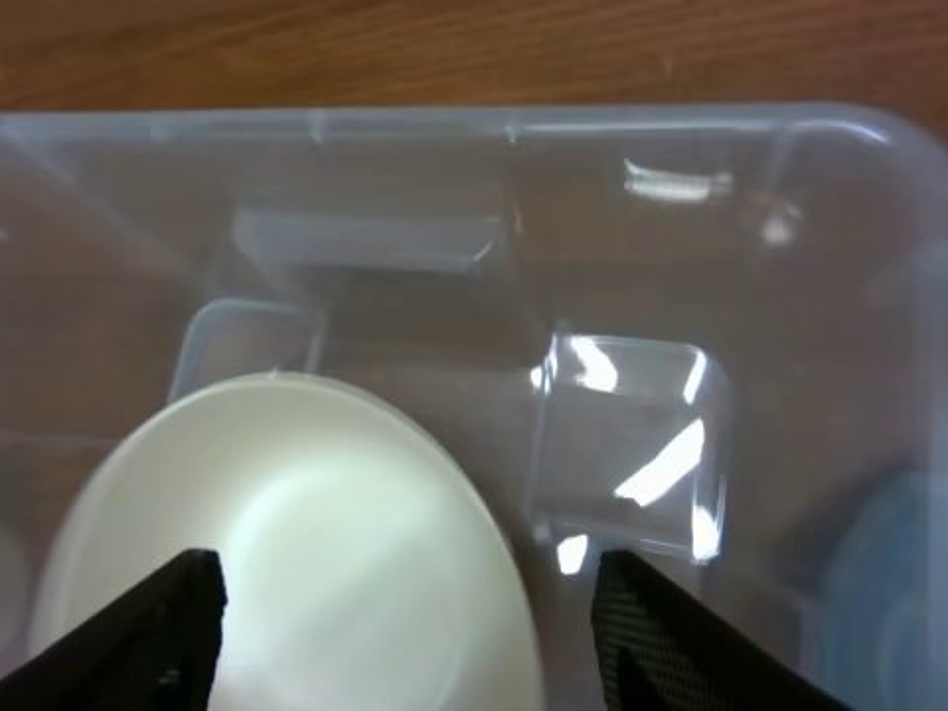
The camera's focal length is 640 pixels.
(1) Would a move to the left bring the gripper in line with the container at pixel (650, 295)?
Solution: Nope.
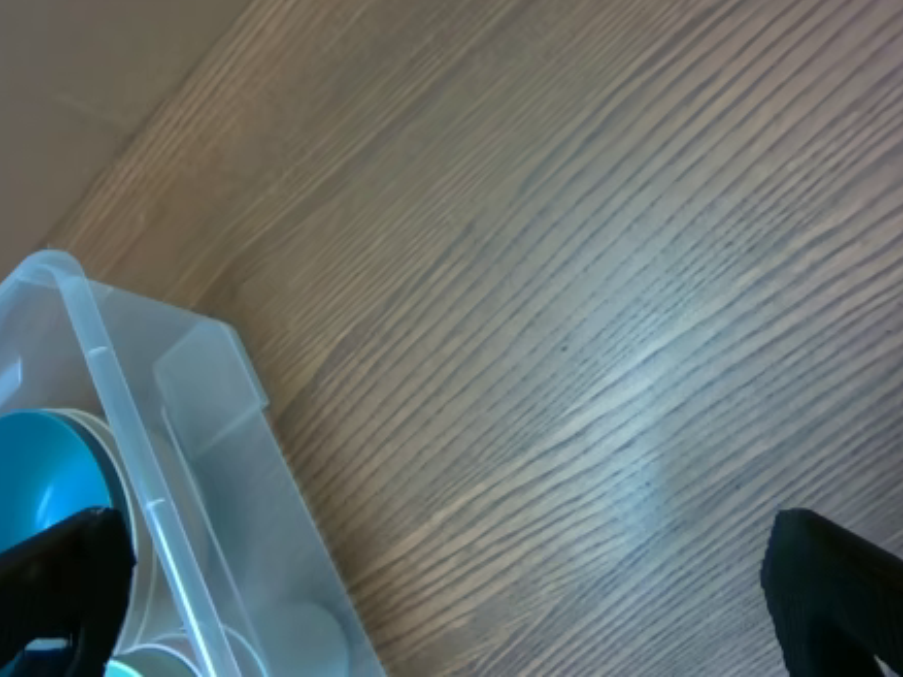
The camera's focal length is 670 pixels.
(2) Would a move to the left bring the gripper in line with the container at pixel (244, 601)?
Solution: Yep.
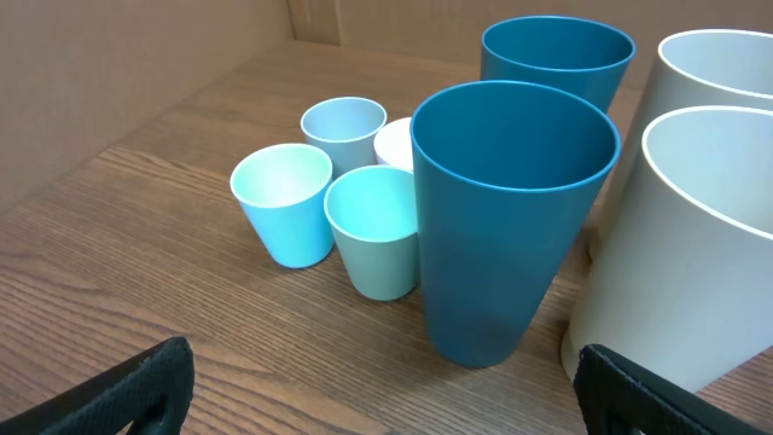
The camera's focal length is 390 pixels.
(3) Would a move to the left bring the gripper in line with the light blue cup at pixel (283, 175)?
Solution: Yep.
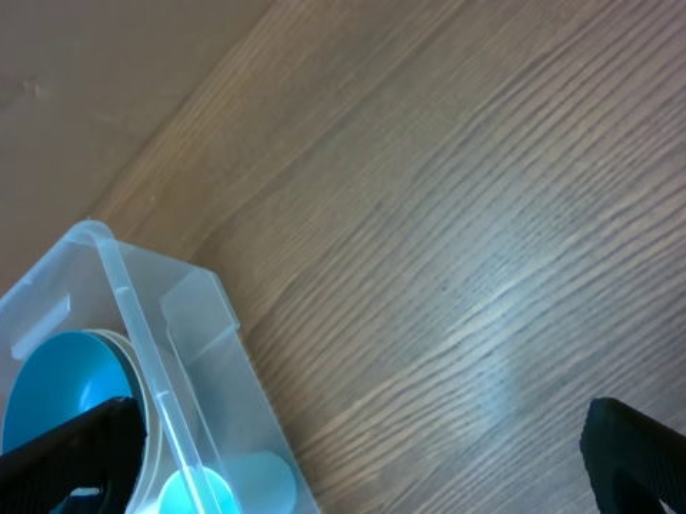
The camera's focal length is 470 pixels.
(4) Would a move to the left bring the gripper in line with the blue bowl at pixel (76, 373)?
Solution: Yep.
